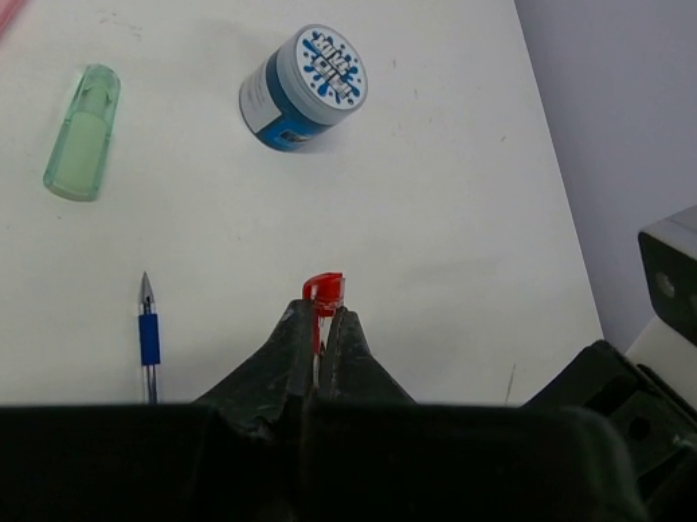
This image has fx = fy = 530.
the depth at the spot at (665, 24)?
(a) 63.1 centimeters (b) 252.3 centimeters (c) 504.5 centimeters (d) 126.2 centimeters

(a) 63.1 centimeters

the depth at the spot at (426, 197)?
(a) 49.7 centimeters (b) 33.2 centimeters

(a) 49.7 centimeters

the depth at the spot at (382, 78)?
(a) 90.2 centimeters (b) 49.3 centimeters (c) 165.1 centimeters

(b) 49.3 centimeters

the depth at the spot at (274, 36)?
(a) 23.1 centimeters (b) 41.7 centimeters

(b) 41.7 centimeters

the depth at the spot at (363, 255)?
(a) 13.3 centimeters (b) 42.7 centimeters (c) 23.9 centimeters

(b) 42.7 centimeters

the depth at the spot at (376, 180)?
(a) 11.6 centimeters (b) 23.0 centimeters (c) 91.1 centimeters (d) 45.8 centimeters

(d) 45.8 centimeters

